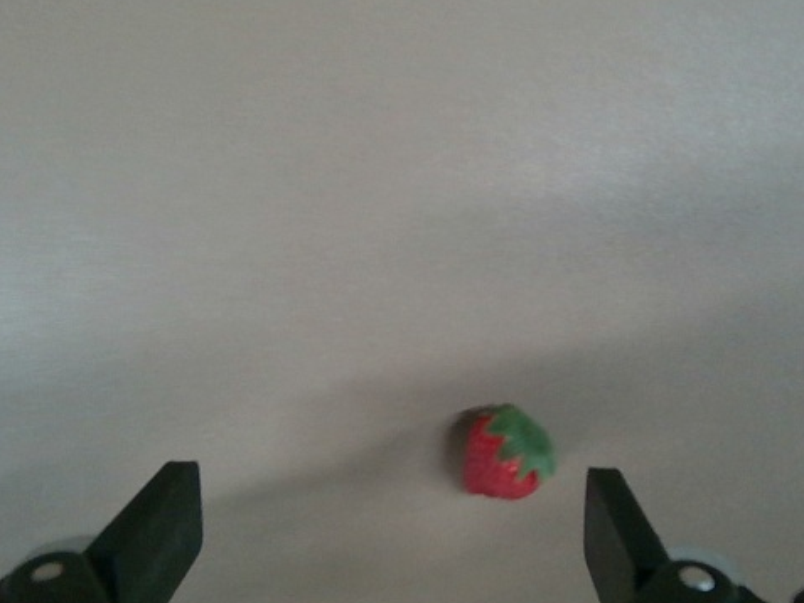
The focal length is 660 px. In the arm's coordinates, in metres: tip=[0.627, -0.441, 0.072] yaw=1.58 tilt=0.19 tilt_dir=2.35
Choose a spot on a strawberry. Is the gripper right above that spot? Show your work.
Strawberry: pixel (504, 453)
Where the gripper would land: (379, 436)
Gap right in the picture ~ 0.041 m
Gap up in the picture ~ -0.001 m
Picture right, in the arm's axes = (cos(yaw), sin(yaw)) = (cos(1.58), sin(1.58)) = (-0.009, 1.000)
Picture up, in the arm's axes = (-sin(yaw), cos(yaw)) = (-1.000, -0.009)
Move = gap right * picture right + gap up * picture up = 0.041 * (-0.009, 1.000) + (-0.001) * (-1.000, -0.009) = (0.001, 0.041) m
Goal = tip + move = (0.627, -0.441) + (0.001, 0.041) = (0.628, -0.400) m
Distance to move = sqrt(0.001**2 + 0.041**2) = 0.041 m
Lined up (within 0.02 m)? 0.041 >= 0.02, so no
